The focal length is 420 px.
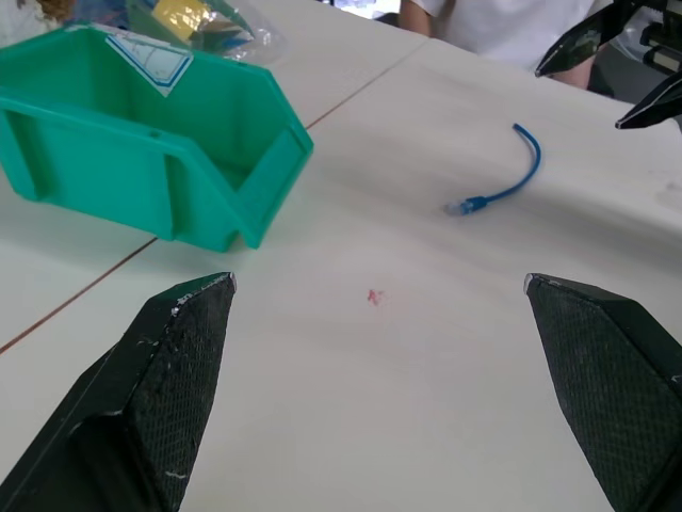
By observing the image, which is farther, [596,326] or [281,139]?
[281,139]

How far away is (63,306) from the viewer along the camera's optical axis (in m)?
0.22

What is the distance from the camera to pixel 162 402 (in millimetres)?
64

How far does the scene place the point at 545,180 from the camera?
0.40 m

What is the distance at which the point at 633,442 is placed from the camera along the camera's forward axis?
2.57 inches

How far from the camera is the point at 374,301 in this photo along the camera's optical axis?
258 millimetres

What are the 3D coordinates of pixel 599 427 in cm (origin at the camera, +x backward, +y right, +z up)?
(-7.4, 4.6, -3.0)

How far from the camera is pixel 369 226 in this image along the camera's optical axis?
31.0cm

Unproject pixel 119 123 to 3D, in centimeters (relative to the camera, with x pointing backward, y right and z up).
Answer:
(-20.7, -11.0, 6.7)

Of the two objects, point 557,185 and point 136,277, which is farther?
point 557,185

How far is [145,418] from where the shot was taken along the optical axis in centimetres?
5.9

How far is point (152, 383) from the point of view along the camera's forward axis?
0.06m

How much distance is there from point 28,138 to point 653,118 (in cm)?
37.3

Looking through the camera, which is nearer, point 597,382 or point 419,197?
point 597,382

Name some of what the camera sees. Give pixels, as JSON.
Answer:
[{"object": "blue cable", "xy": [505, 193]}]

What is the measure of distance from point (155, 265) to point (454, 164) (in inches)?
10.98

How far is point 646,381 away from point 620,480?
1.8cm
